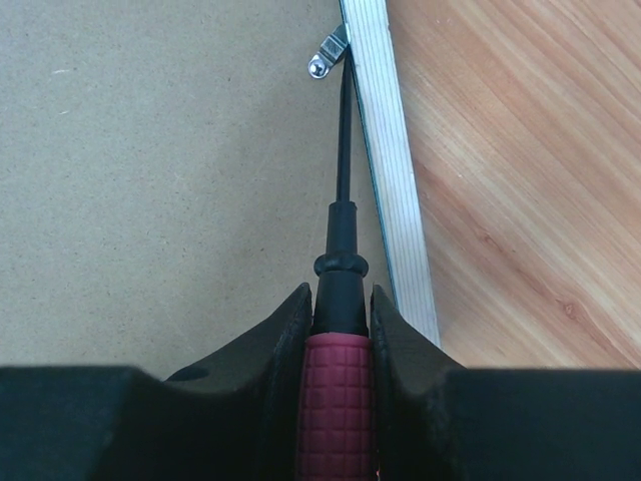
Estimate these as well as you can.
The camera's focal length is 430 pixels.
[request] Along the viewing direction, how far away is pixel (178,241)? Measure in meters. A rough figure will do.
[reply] Looks like 0.18 meters.
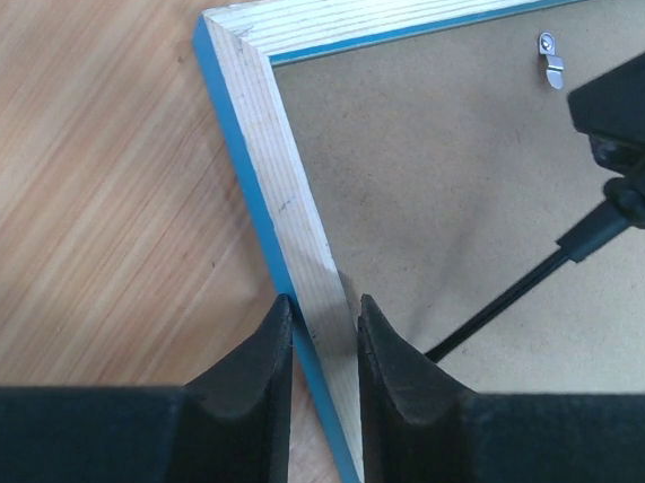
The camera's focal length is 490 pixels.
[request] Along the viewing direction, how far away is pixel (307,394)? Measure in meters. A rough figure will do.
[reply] Looks like 0.16 meters.
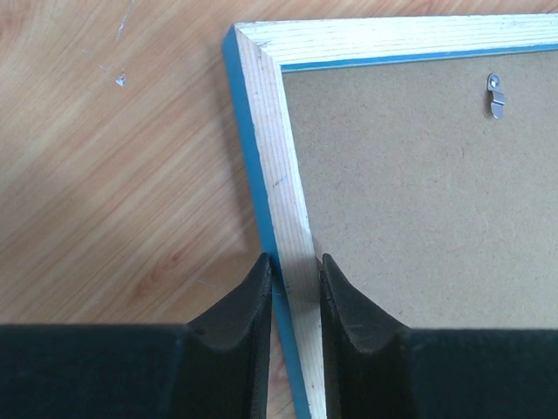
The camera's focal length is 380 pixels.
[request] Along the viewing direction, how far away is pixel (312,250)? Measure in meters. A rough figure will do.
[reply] Looks like 0.14 meters.
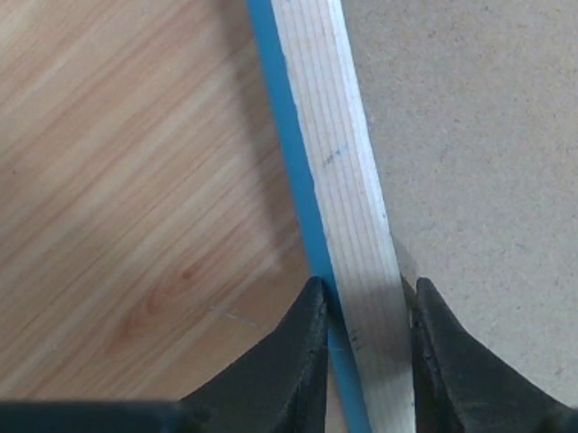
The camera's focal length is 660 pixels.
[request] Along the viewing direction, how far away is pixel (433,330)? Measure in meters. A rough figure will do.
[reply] Looks like 0.11 meters.
